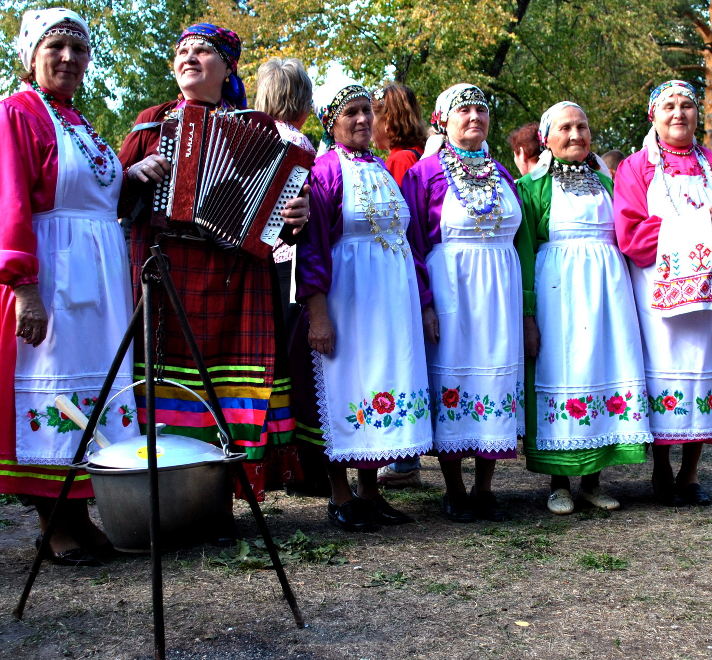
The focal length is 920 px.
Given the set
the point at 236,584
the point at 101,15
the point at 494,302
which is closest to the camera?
the point at 236,584

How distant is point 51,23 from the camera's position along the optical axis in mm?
3767

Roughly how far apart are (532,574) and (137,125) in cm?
255

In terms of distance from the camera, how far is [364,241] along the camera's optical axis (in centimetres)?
441

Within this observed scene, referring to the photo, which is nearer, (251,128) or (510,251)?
(251,128)

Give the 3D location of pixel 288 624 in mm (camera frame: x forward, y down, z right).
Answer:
(3141, 1014, -233)

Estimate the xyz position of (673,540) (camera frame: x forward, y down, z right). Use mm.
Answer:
(4212, 972, 1469)

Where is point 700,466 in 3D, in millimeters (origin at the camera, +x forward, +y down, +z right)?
(5991, 897, 2259)

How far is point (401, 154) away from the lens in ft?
17.3

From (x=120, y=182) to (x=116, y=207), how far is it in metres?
0.11

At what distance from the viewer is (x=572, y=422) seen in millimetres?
4668

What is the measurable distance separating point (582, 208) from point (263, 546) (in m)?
2.34

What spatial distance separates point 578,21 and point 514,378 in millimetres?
18689

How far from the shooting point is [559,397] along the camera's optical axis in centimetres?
469

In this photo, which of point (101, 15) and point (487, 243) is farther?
point (101, 15)

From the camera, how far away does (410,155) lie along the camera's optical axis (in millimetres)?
5285

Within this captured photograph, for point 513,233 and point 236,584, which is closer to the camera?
point 236,584

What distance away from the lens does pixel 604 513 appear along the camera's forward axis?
4781 millimetres

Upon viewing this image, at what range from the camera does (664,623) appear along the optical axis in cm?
314

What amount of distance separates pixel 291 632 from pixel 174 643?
389 mm

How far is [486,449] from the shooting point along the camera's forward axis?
177 inches

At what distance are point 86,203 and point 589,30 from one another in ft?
63.0

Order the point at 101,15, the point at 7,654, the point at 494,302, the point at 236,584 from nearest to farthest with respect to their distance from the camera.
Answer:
the point at 7,654 < the point at 236,584 < the point at 494,302 < the point at 101,15
